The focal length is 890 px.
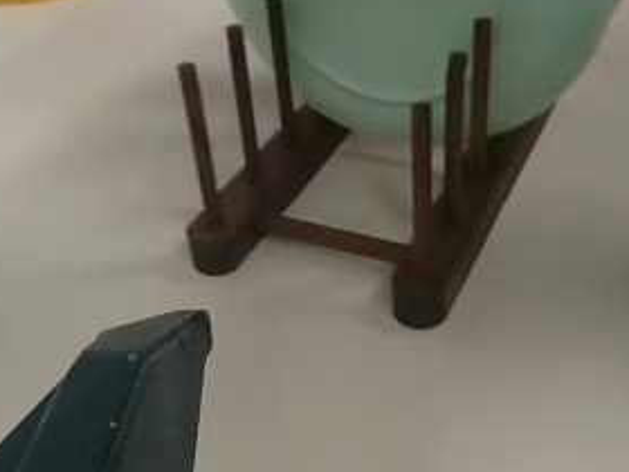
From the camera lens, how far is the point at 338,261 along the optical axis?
35.9cm

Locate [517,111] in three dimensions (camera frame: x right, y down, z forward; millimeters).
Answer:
(83, -50, 359)

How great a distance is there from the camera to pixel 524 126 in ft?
1.344

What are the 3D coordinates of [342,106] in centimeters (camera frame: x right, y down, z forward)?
(1.3, -5.5, 38.5)

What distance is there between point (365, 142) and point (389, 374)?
15.7cm

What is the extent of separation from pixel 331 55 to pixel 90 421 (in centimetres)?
31.6

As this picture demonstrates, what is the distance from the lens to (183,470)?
8.8 cm

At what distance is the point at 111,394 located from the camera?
0.243 ft

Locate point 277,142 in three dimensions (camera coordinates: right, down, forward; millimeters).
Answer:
(-16, -42, 408)

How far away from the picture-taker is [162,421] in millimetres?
81

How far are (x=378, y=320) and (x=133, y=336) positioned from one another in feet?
0.810

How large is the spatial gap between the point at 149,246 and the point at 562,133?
0.201 m

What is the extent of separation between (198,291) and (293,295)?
3.7cm

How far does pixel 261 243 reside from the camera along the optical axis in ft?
1.217

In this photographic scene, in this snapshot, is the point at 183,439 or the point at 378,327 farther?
the point at 378,327

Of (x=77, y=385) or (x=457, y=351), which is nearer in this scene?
(x=77, y=385)

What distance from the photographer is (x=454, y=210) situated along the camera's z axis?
1.143ft

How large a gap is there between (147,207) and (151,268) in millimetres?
43

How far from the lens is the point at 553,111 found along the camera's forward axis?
44.1 cm

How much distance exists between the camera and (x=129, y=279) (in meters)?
0.359
